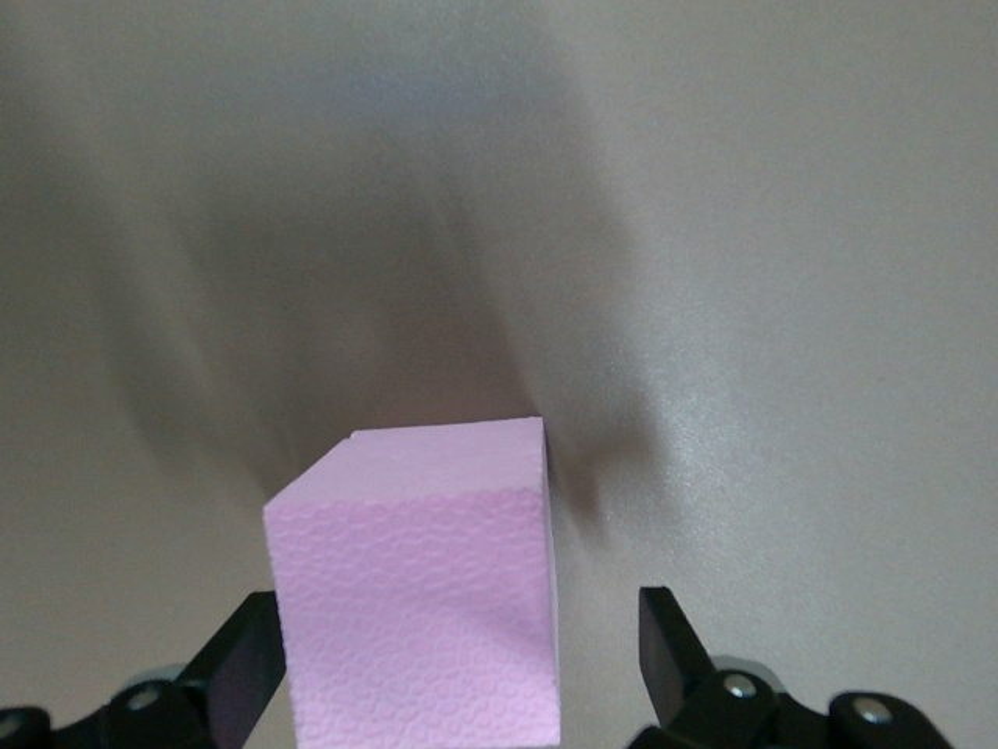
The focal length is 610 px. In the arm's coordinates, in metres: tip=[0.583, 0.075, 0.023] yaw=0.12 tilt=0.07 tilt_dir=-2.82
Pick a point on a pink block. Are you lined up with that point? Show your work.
Pink block: at (420, 587)
Spot straight below the gripper: (463, 596)
Offset right in the image ~ -0.003 m
Offset up in the image ~ 0.022 m
Image right, in the arm's axes = (cos(yaw), sin(yaw)) = (cos(0.12), sin(0.12)) = (0.993, 0.120)
Image up, in the arm's axes = (-sin(yaw), cos(yaw)) = (-0.120, 0.993)
Move = offset right * image right + offset up * image up = -0.003 * (0.993, 0.120) + 0.022 * (-0.120, 0.993) = (-0.006, 0.021) m
Goal = tip + move = (0.583, 0.075) + (-0.006, 0.021) = (0.577, 0.096) m
Distance to move = sqrt((-0.006)**2 + 0.021**2) = 0.022 m
Lined up (within 0.02 m)? 0.022 >= 0.02, so no
